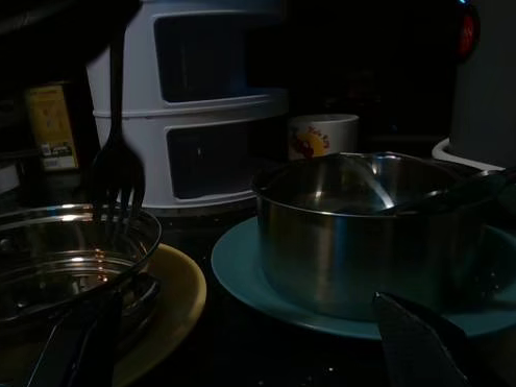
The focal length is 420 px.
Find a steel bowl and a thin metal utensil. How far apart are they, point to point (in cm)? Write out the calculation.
Steel bowl: pixel (330, 252), depth ≈ 23.7 cm
Thin metal utensil: pixel (483, 187), depth ≈ 23.7 cm
Gap across the image ≈ 9.4 cm
Depth gap = 23.7 − 23.7 = 0.0 cm
Straight-line distance = √(gap across the image² + depth gap²) = √(9.4² + 0.0²) = 9.4 cm
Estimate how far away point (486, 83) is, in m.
0.372
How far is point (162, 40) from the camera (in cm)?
39.9
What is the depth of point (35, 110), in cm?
70.2
